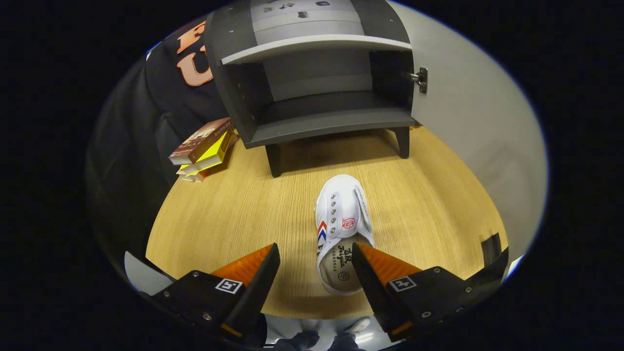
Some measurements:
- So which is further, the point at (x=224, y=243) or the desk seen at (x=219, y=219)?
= desk seen at (x=219, y=219)
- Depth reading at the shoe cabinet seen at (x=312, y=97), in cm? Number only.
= 42.3
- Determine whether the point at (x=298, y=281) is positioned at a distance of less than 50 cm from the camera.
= yes
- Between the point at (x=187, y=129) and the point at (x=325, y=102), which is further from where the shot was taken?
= point at (x=187, y=129)
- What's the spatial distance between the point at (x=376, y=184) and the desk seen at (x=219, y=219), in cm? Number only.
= 36.3
